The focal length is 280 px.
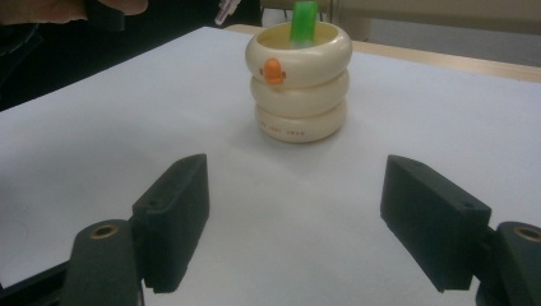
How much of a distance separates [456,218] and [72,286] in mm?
84

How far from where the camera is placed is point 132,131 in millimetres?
345

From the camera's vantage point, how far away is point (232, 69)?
0.454m

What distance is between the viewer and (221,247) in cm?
21.3

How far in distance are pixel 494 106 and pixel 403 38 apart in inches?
87.03

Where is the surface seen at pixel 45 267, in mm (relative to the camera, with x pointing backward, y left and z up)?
(-216, 176, -89)

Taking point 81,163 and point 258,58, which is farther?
point 81,163

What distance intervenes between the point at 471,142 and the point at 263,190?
0.692 feet

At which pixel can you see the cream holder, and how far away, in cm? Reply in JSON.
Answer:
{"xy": [297, 82], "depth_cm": 24.1}

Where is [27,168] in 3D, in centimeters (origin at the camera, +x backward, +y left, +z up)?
(-31.0, 27.3, -1.7)

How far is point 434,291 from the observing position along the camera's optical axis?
174 millimetres

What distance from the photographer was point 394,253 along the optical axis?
0.196 m

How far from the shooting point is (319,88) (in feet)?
0.825

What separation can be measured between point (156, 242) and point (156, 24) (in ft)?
2.734

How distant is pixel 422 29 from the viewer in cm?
226.7

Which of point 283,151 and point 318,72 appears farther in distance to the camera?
point 283,151

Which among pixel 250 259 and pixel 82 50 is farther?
pixel 82 50

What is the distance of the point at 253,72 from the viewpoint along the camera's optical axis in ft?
0.847
